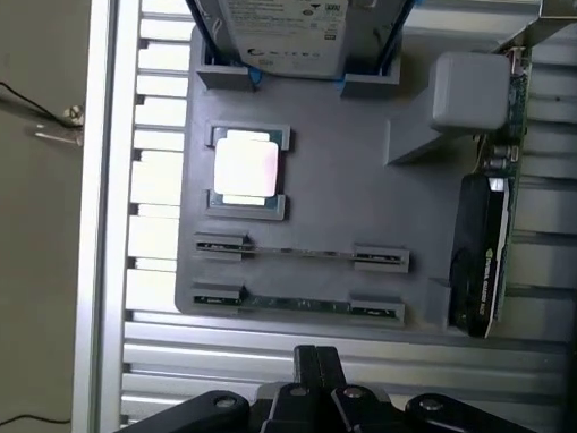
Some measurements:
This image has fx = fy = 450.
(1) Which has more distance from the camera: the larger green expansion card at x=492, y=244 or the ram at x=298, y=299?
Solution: The ram sits farther back.
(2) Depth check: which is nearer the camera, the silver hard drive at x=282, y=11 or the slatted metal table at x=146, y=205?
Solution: Closer: the silver hard drive
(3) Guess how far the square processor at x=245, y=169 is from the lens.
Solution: It's roughly 11.9 inches from the lens.
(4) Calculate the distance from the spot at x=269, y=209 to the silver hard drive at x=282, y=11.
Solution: Somewhere around 5.1 inches.
